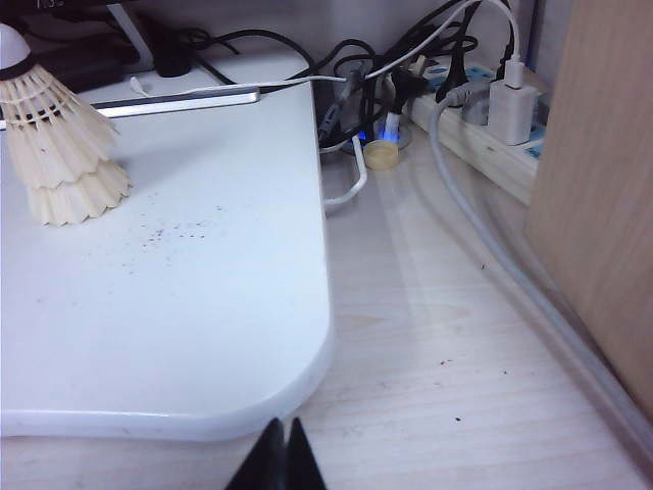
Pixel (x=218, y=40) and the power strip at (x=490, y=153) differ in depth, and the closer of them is the power strip at (x=490, y=153).
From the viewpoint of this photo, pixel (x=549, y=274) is 29.8cm away.
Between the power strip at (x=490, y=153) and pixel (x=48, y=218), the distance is 32.0cm.
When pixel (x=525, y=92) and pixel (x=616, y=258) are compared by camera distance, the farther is pixel (x=525, y=92).
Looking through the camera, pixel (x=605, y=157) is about 22.6cm away.
